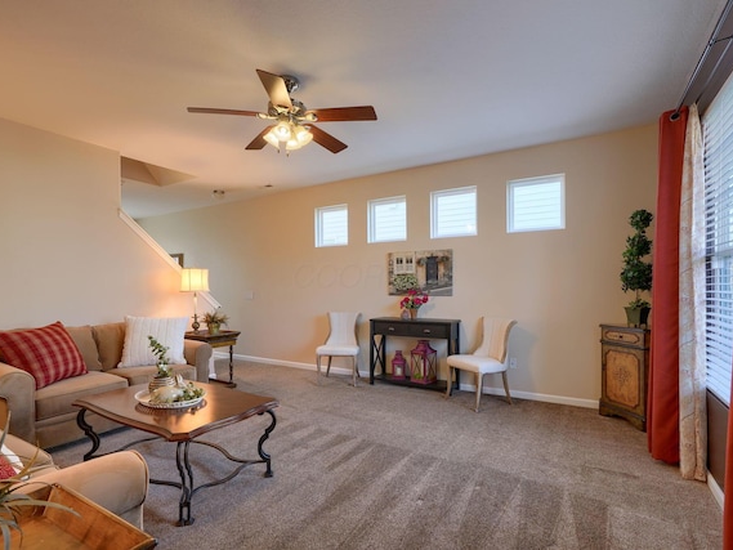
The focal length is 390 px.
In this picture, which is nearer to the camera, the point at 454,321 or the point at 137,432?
the point at 137,432

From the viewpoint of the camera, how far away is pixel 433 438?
10.3 ft

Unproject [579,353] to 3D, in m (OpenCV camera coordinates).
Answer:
(2.14, 0.79, 3.88)

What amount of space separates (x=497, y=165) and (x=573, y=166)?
765 mm

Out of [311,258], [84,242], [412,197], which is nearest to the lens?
[84,242]

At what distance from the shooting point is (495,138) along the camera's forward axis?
386 cm

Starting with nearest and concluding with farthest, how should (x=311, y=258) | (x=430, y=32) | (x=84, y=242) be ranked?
(x=430, y=32) < (x=84, y=242) < (x=311, y=258)

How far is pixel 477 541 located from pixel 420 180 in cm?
386

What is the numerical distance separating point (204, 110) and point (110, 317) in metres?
2.88

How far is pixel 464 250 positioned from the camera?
4.54 metres

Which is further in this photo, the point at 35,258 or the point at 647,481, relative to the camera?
the point at 35,258

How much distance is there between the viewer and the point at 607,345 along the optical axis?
11.4ft

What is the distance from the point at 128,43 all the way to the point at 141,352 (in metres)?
2.70

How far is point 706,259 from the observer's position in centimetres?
248

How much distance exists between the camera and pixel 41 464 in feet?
5.75

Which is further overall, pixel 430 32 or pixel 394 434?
pixel 394 434

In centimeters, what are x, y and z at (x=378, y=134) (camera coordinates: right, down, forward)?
(11, -135, 375)

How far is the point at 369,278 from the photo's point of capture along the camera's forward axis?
527 cm

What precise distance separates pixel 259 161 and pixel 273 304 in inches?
94.1

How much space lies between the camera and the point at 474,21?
214cm

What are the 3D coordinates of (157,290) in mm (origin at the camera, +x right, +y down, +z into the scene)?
(-2459, 181, 4665)

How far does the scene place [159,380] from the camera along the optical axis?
2.66 meters

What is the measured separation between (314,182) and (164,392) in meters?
3.76
